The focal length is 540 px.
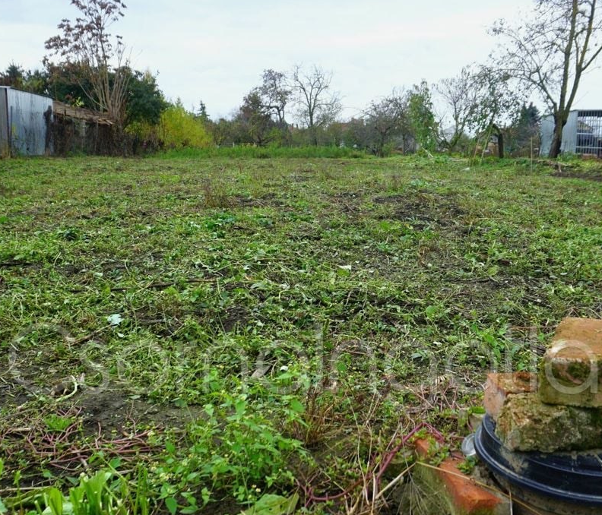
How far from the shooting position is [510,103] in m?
18.1

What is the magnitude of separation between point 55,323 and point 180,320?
2.04ft

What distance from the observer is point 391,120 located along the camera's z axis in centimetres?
2653

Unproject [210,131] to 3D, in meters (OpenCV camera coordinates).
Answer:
(-4.18, -5.85, 25.62)

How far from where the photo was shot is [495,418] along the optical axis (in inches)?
50.6

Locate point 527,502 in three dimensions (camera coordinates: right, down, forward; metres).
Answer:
(0.52, 0.56, 1.18)

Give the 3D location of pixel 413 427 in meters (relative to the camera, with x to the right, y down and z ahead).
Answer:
(0.34, 0.51, 1.59)

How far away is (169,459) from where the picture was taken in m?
1.44

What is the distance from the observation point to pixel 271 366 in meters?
2.28

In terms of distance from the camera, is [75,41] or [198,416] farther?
[75,41]

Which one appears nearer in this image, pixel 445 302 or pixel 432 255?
pixel 445 302

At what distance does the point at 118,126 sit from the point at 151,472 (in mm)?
18038

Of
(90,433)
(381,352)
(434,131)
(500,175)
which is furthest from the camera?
(434,131)

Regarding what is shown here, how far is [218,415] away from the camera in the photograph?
6.27 ft

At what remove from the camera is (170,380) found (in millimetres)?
2181

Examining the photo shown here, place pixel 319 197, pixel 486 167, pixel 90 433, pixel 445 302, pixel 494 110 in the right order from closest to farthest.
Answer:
pixel 90 433 → pixel 445 302 → pixel 319 197 → pixel 486 167 → pixel 494 110

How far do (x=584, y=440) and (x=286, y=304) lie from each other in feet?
6.41

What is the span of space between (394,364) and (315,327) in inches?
21.4

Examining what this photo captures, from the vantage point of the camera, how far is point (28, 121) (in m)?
15.2

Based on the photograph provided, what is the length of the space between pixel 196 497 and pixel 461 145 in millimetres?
22998

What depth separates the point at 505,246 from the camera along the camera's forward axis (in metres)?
4.23

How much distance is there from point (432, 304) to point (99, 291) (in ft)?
6.35

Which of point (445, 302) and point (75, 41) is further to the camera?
point (75, 41)
